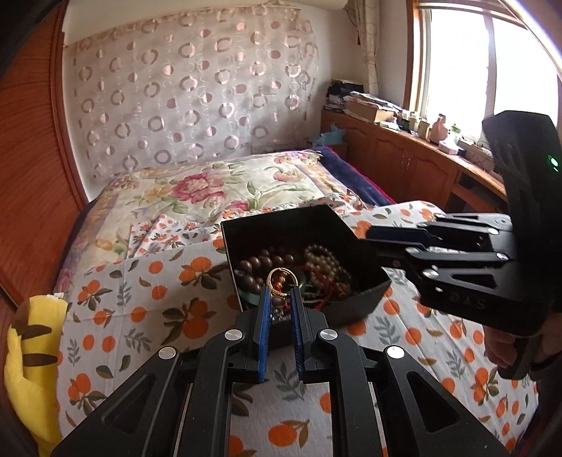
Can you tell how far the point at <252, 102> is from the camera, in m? ~1.659 metres
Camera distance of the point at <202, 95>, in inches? ~57.3 inches
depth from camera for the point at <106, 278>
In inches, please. ~8.7 inches
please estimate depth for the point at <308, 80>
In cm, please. ~165.3 centimetres
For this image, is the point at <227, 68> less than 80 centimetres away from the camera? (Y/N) N
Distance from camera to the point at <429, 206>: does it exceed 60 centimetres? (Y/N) N
